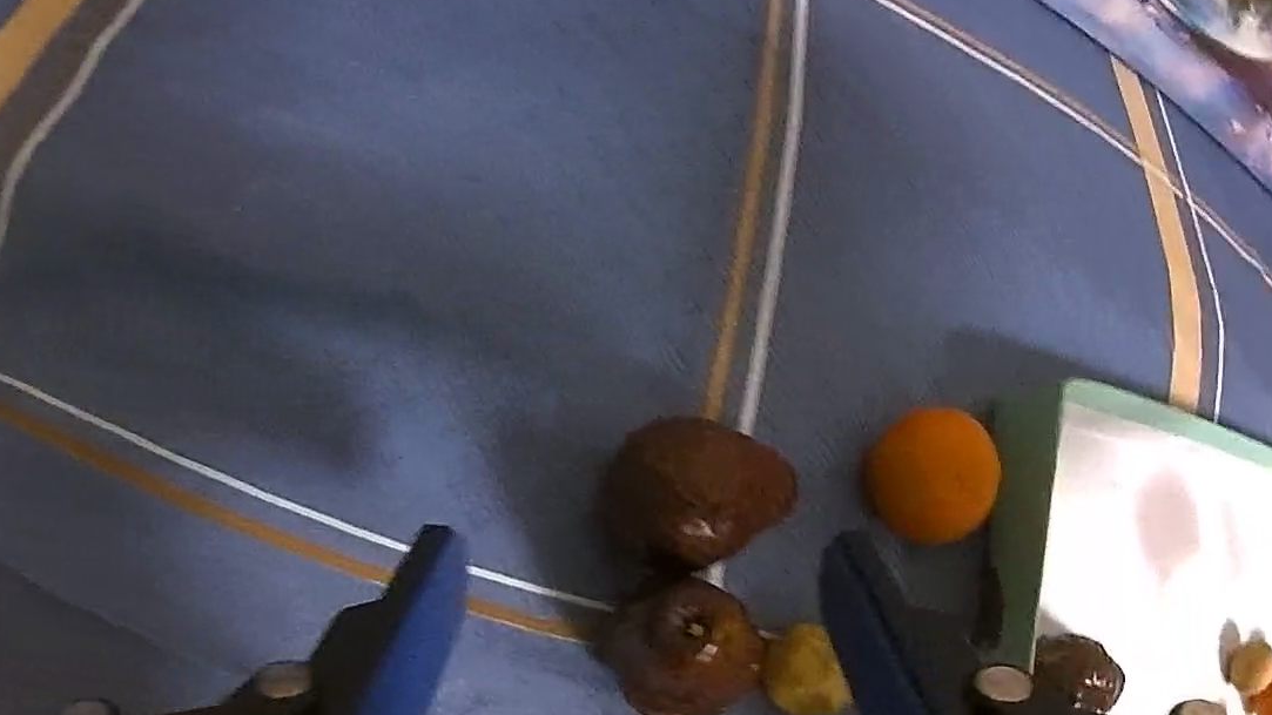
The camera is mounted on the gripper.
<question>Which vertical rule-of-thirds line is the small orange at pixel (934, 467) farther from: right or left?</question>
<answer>left</answer>
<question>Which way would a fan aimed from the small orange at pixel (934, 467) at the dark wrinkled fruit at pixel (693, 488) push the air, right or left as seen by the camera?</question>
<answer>left</answer>
